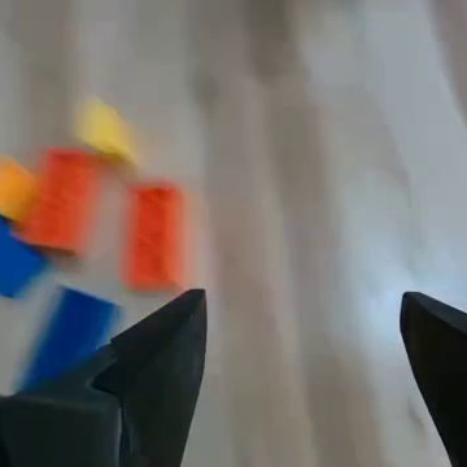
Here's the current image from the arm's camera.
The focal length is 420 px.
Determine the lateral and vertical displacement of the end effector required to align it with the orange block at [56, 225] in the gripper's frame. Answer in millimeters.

143 mm to the left, 29 mm down

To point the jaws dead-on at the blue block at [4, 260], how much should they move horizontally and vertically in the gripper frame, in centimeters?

17.5 cm to the left, 4.9 cm down

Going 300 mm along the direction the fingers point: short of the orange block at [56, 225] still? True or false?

false

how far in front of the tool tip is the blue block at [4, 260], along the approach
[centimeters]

14.2 cm

